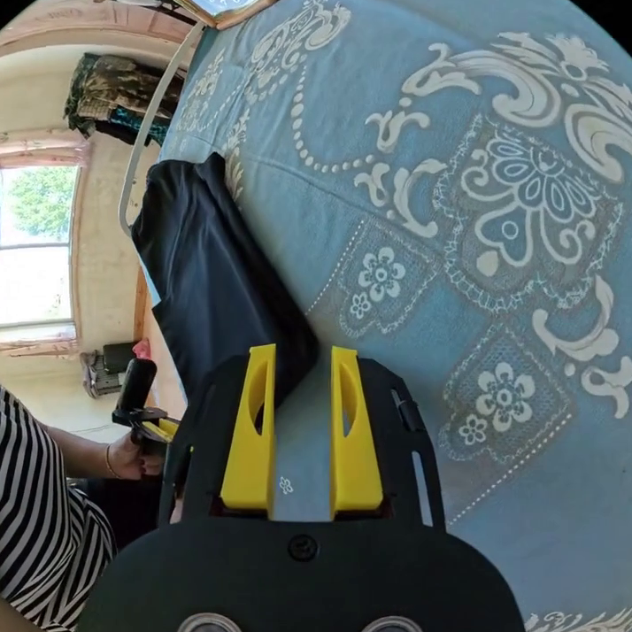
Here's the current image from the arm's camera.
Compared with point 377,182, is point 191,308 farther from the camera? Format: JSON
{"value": true}
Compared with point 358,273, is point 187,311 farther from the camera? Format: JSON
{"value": true}
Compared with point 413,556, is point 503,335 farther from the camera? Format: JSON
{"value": true}
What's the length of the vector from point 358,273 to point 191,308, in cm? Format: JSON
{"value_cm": 22.5}
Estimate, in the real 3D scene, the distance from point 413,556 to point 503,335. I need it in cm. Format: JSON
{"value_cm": 9.1}
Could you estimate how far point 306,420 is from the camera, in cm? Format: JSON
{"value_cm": 16.5}
